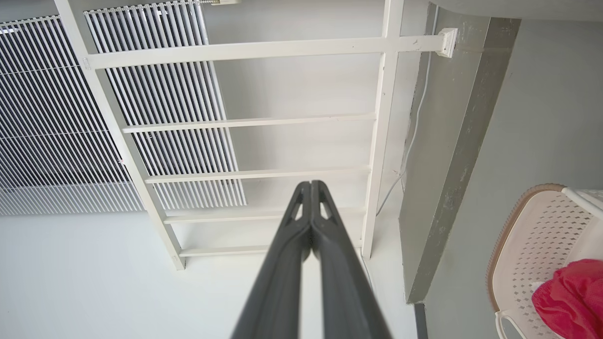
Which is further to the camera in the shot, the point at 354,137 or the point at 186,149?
the point at 354,137

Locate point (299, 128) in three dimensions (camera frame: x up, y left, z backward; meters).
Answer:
(0.176, 0.009, -1.052)

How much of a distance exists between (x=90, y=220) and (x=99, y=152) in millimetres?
416

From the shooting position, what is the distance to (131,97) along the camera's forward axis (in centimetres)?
81.1

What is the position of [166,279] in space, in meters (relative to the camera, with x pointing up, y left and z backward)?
(-0.509, 0.624, -1.118)

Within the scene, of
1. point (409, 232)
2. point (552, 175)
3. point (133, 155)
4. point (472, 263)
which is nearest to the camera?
point (552, 175)

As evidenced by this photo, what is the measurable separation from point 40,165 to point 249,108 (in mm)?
1041

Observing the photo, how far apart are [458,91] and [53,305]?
1.854 meters

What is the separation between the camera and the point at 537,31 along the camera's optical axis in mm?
469

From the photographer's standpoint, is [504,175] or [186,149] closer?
[504,175]

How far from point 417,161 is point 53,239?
5.798ft

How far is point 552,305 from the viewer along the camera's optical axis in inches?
14.60

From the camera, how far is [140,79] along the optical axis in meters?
0.796

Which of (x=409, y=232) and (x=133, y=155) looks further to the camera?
(x=409, y=232)

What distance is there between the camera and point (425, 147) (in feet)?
2.777

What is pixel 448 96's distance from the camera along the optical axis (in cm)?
68.5

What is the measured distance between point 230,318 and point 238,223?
40.3 cm

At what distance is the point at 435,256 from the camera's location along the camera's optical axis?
89.9cm

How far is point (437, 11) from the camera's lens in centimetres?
71.5

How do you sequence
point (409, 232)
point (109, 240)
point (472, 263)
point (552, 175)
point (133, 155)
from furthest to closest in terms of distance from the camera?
1. point (109, 240)
2. point (409, 232)
3. point (133, 155)
4. point (472, 263)
5. point (552, 175)

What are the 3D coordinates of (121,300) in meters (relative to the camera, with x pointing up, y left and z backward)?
(-0.600, 0.826, -1.092)

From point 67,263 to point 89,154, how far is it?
1.873ft

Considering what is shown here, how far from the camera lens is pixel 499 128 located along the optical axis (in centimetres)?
59.1
